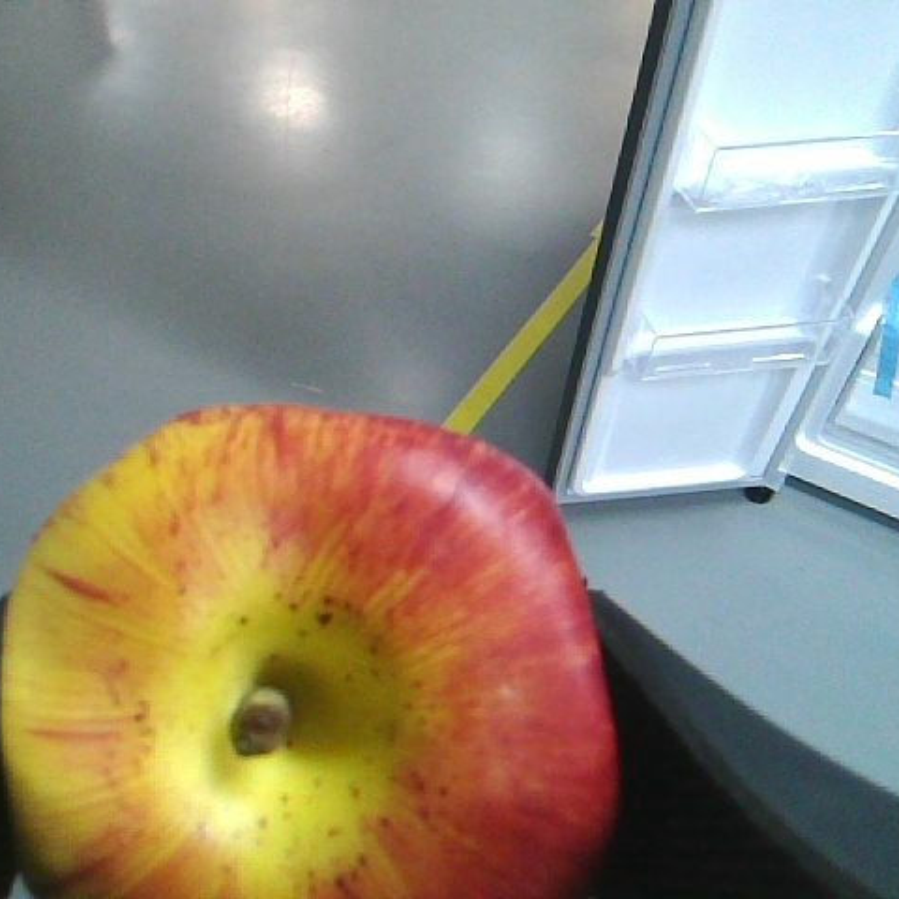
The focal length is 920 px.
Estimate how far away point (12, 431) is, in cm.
178.8
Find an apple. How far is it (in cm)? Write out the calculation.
Position in the image: (309, 656)
Endpoints: (2, 651), (598, 651)
Span in the image = 598 - 2 = 596 px
Physical span ~ 6.0 cm
Depth = focal length * physical span / span in the image = 920 * 6.0 / 596 = 9.3 cm
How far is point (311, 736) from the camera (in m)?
0.097
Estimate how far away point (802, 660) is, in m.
1.390
